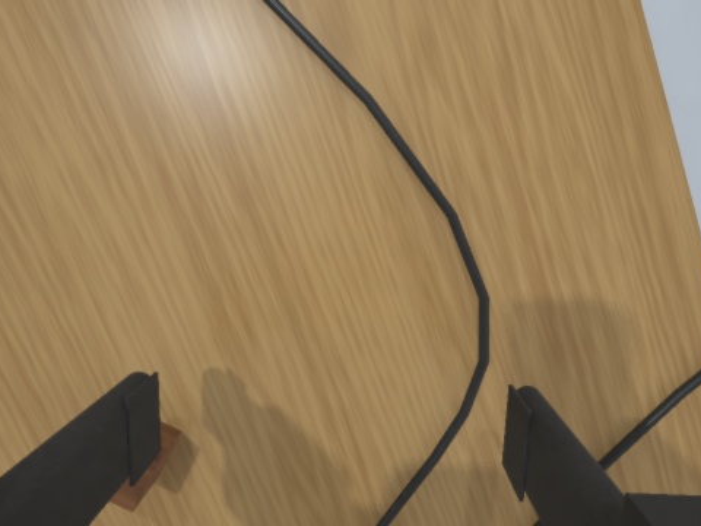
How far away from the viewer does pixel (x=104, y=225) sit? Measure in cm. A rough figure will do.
15 cm.

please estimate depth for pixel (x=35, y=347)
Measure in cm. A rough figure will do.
16 cm.

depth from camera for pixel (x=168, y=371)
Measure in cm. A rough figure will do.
16 cm.

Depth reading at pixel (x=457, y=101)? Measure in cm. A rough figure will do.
14 cm.

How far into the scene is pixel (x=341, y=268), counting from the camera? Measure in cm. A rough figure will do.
15 cm.

